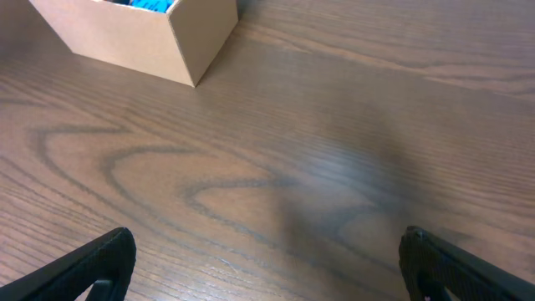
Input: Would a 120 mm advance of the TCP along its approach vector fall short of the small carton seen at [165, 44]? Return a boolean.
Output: True
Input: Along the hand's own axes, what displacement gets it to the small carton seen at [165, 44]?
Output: Left by 105 mm, up by 53 mm, forward by 228 mm.
